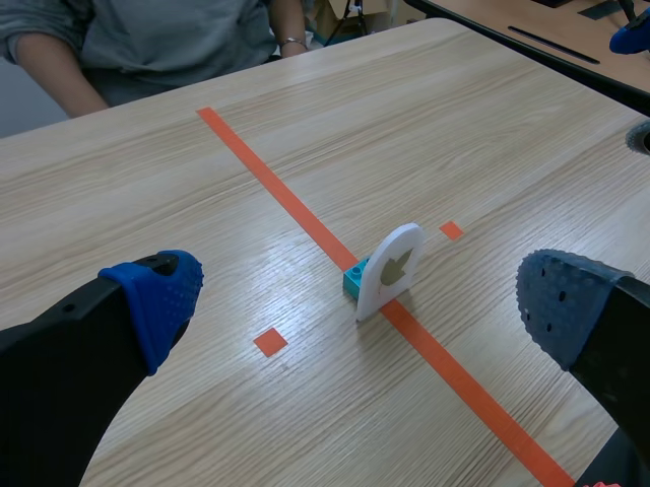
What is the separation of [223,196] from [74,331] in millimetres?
355

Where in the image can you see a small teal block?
[354, 277]

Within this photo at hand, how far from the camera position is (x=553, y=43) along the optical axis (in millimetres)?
721

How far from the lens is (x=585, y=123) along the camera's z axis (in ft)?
1.806

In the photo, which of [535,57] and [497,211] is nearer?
[497,211]

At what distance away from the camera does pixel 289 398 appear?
0.955ft

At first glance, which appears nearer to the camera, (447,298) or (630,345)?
(630,345)

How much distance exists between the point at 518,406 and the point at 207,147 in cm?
40.3

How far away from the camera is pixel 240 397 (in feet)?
0.949

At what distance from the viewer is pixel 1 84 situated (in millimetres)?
862

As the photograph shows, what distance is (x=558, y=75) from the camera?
0.628m

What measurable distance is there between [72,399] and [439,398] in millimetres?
275

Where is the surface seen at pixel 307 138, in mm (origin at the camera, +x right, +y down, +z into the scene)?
(-26, -137, 481)

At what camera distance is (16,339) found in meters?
0.061

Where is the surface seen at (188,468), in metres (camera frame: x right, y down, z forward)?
(-0.092, 0.142, 0.259)

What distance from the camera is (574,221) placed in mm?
427

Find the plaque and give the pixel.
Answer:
(391,268)

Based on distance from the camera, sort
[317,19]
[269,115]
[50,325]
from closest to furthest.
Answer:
[50,325] → [269,115] → [317,19]

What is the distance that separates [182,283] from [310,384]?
0.721 feet
